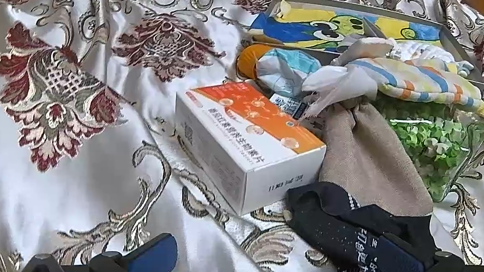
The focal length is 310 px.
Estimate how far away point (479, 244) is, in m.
0.251
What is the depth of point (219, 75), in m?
0.388
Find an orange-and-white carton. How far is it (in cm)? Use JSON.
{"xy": [256, 153], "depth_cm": 22.3}
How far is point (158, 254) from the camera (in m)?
0.120
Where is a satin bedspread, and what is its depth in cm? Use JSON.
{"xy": [65, 157], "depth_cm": 19.3}
